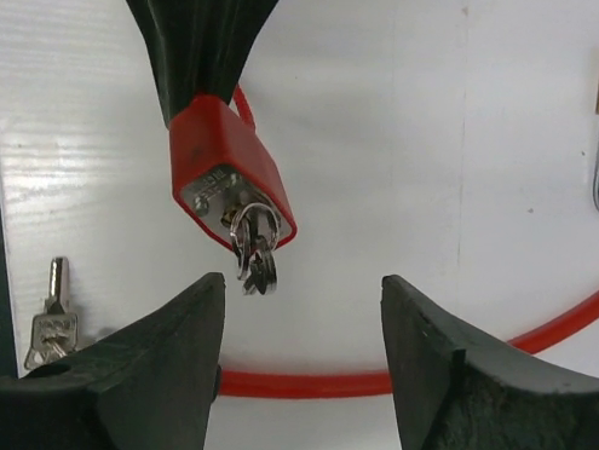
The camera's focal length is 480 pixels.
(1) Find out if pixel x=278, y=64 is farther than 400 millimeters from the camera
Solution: Nope.
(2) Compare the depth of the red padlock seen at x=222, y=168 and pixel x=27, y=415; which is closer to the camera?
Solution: Pixel x=27, y=415.
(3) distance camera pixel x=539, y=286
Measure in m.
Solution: Approx. 0.310 meters.
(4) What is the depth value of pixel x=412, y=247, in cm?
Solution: Approx. 27.4 centimeters.
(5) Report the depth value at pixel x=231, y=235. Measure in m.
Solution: Approx. 0.114 meters.
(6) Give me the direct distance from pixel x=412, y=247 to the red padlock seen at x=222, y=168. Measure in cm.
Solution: Approx. 18.8 centimeters.
